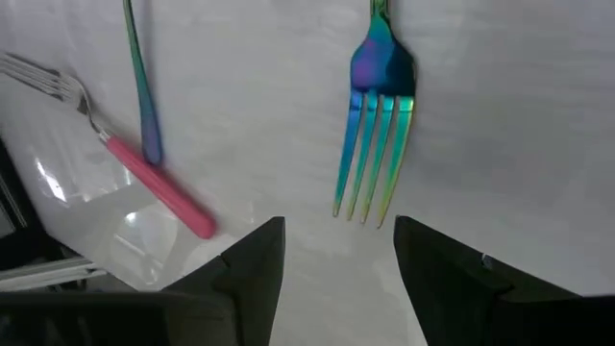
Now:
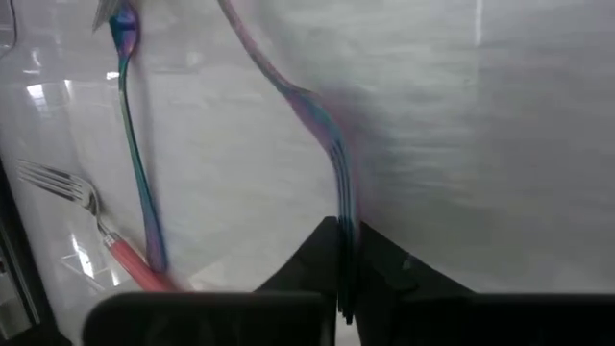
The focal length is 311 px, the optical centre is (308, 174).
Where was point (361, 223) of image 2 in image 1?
on the gripper
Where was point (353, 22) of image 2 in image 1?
out of view
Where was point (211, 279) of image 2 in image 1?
[210, 171]
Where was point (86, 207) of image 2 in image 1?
[77, 107]
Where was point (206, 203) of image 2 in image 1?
[207, 98]
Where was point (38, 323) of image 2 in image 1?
[25, 226]
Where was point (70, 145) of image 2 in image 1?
[53, 40]
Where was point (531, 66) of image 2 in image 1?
out of view
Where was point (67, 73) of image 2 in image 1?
out of view
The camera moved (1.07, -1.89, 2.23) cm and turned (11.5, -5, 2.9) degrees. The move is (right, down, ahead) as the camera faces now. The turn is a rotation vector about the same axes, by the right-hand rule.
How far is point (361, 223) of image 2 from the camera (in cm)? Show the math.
Match in image 1: it moves with the camera, so can't triangulate
Depth ≈ 9.8 cm
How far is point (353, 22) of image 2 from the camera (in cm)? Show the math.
Match in image 1: out of view, so can't triangulate
Depth ≈ 9.2 cm
